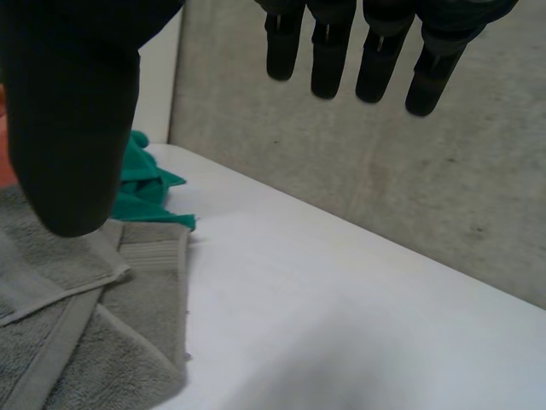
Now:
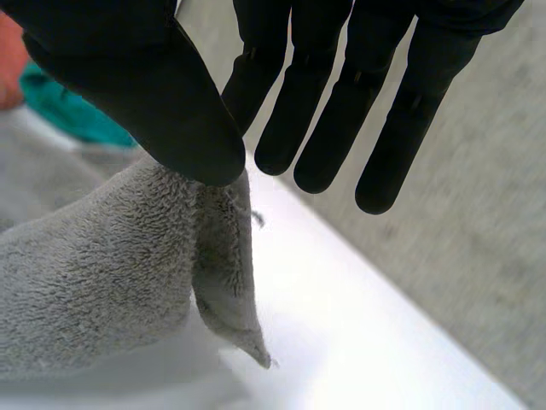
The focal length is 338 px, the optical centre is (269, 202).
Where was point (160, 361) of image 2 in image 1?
out of view
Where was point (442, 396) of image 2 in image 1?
out of view
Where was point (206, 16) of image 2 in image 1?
[203, 77]
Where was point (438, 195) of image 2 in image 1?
[526, 173]
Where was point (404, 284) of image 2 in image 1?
[522, 288]
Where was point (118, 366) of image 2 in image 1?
out of view
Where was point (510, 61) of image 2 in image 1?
out of view
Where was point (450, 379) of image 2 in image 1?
out of view
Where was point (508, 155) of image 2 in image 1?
out of view
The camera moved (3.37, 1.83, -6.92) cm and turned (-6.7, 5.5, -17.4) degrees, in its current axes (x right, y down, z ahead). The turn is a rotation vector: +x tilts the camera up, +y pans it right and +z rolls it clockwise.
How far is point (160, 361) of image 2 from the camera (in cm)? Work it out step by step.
Same point in image 1: out of view, so can't triangulate
Depth by eye ≈ 26.8 cm
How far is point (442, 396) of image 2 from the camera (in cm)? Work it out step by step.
Same point in image 1: out of view, so can't triangulate
Depth by eye ≈ 43.5 cm
